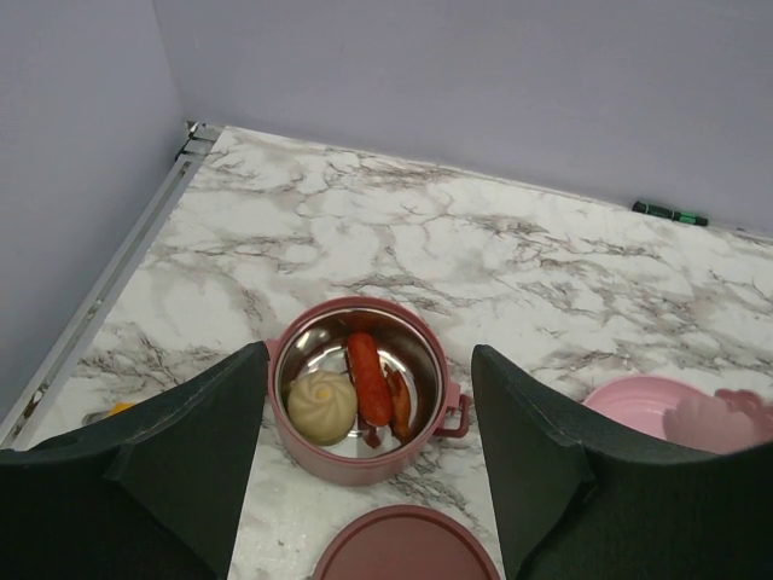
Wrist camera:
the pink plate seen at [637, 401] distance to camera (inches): 18.0
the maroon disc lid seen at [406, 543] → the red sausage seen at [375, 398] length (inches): 4.5
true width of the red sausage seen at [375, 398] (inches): 1.1
